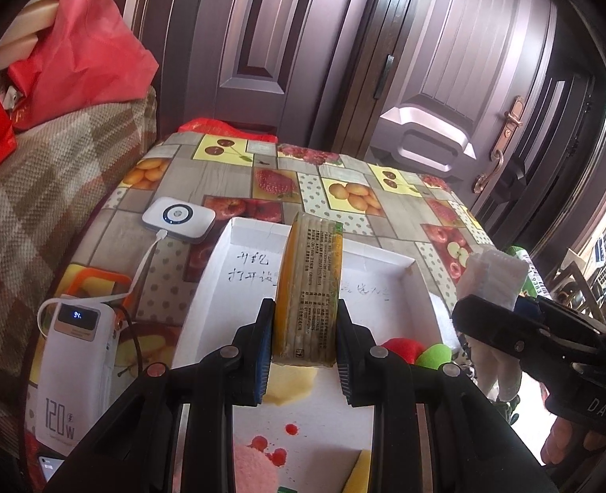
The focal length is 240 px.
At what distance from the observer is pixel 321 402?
18.9 centimetres

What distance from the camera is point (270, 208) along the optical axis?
0.37 m

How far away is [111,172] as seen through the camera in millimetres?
351

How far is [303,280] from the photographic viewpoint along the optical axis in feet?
0.35

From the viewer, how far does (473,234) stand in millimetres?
483

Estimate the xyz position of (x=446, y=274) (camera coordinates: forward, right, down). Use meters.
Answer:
(0.374, 0.252, 0.048)

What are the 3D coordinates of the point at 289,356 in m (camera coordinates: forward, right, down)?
(0.094, -0.006, 0.046)

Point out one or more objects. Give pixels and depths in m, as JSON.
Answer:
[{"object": "white tray", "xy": [418, 275], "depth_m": 0.296}, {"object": "yellow tissue pack", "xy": [309, 291], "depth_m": 0.105}]

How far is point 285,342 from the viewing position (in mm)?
96

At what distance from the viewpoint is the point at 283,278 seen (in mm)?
109

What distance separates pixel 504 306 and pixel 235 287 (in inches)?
9.41

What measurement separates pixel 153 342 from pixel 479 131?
1.19 meters

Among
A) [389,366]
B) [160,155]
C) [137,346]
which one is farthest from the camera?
[160,155]

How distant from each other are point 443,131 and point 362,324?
0.88 m

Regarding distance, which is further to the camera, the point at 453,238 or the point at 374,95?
the point at 374,95

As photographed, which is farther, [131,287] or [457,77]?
[457,77]

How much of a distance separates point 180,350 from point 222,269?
0.12 meters

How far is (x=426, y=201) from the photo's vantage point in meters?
0.54
